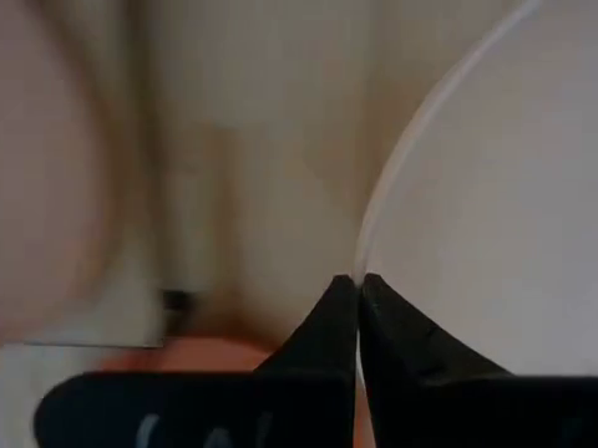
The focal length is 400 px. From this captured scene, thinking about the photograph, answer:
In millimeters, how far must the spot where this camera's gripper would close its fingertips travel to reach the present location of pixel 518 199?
62

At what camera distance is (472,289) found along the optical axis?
0.132 meters

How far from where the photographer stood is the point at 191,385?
36 mm

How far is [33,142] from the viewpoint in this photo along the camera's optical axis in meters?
0.180

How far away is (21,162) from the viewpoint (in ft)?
0.601

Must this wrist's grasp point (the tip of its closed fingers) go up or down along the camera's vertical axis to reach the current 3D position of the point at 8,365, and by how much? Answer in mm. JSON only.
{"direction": "down", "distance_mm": 69}

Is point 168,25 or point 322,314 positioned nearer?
point 322,314

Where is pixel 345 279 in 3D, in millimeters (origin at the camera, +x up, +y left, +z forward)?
(-14, -12, 102)

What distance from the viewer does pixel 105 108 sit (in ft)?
0.719

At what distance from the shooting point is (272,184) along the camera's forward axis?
0.219m

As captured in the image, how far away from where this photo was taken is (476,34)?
0.616 ft

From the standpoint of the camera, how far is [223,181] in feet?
0.727

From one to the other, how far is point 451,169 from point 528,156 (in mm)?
25

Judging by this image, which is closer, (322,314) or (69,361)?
(322,314)

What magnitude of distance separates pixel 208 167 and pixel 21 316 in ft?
0.383

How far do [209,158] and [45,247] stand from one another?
87 mm

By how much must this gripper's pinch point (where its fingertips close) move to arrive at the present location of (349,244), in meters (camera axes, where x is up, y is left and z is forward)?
(0.009, -0.011, 0.115)

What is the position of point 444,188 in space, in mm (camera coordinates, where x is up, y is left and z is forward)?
(11, -45, 121)

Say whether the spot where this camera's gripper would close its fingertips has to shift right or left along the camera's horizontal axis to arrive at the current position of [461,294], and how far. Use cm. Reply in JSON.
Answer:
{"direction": "right", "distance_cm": 3.7}

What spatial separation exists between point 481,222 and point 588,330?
62 millimetres

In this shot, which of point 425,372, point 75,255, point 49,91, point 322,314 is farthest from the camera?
point 75,255

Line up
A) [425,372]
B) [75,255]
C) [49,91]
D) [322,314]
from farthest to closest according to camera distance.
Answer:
1. [75,255]
2. [49,91]
3. [322,314]
4. [425,372]

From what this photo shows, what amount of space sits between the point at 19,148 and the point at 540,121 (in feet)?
0.668

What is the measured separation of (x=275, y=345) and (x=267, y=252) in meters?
0.061

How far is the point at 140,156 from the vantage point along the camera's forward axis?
0.223 m

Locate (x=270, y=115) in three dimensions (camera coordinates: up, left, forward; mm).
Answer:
(56, 14, 209)

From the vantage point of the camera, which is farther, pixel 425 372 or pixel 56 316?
pixel 56 316
